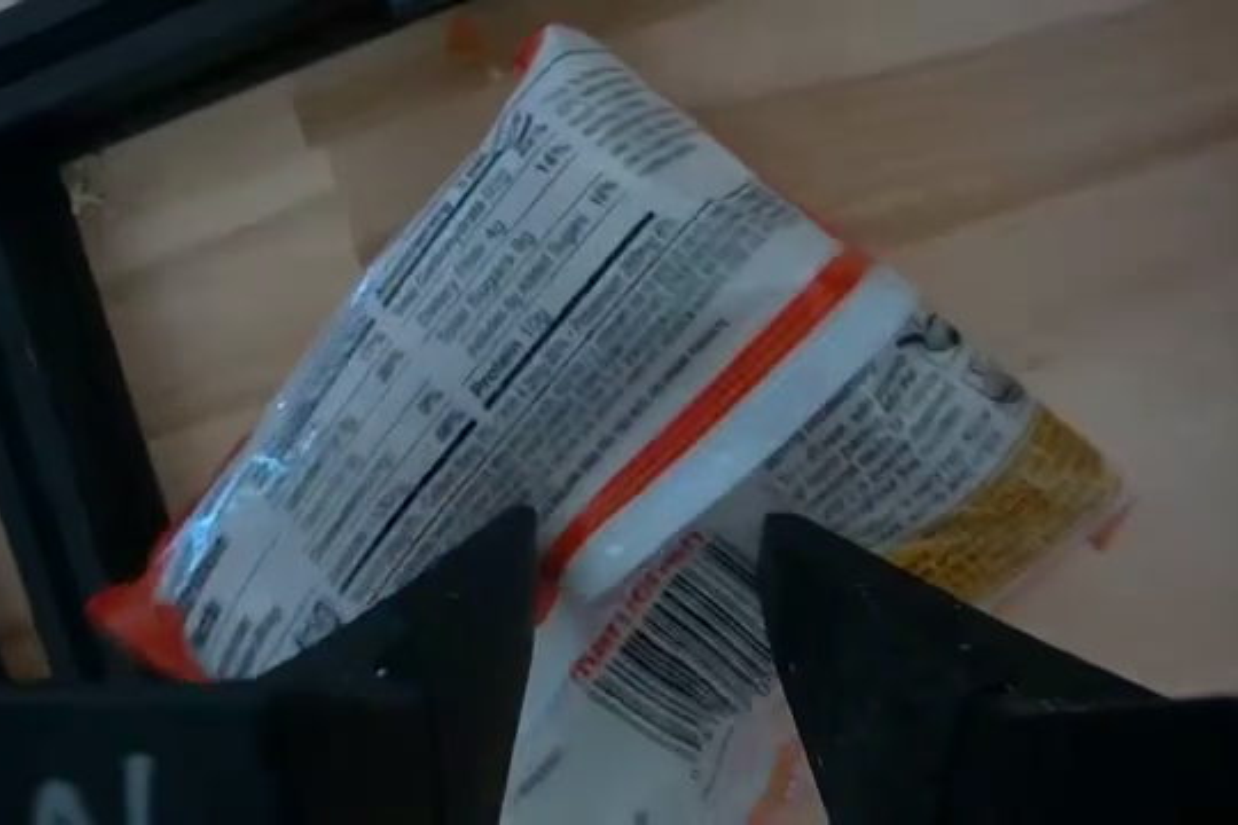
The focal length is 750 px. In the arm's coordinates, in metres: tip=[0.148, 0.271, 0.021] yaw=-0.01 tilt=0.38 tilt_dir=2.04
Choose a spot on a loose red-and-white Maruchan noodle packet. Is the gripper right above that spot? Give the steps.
Loose red-and-white Maruchan noodle packet: pixel (610, 393)
Going straight down, the gripper lands at: (660, 548)
Gap right in the image ≈ -0.005 m
Gap up in the image ≈ 0.023 m
Image right, in the arm's axes = (cos(yaw), sin(yaw)) = (cos(-0.01), sin(-0.01)) = (1.000, -0.010)
Image up, in the arm's axes = (-sin(yaw), cos(yaw)) = (0.010, 1.000)
Move = gap right * image right + gap up * image up = -0.005 * (1.000, -0.010) + 0.023 * (0.010, 1.000) = (-0.005, 0.023) m
Goal = tip + move = (0.148, 0.271) + (-0.005, 0.023) = (0.143, 0.294) m
Distance to move = sqrt((-0.005)^2 + 0.023^2) = 0.024 m
Lined up (within 0.02 m)? 0.024 >= 0.02, so no
